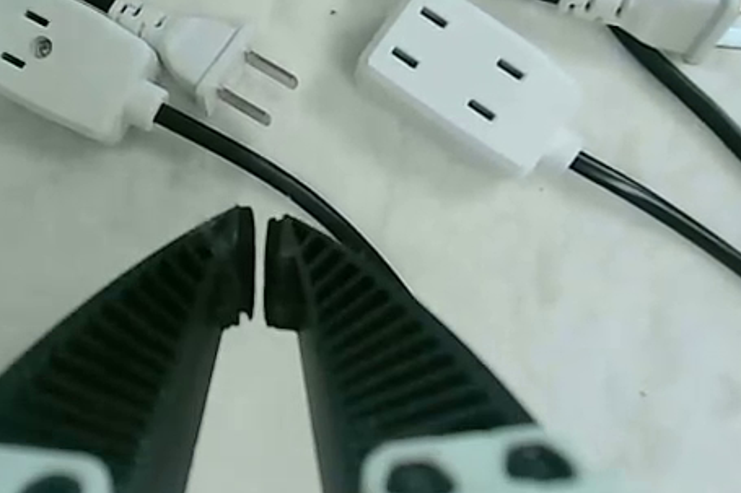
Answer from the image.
Is the breadth of the double socket smaller than 1 centimetre?
A: Yes
B: No
=> B
What would the double socket measure tip to tip?
A: 10 centimetres
B: 6 centimetres
=> B
Looking at this photo, what's the depth of the loose plug?
A: 19 centimetres
B: 42 centimetres
C: 9 centimetres
D: 4 centimetres
=> A
the depth at the double socket?
A: 63 centimetres
B: 33 centimetres
C: 18 centimetres
=> C
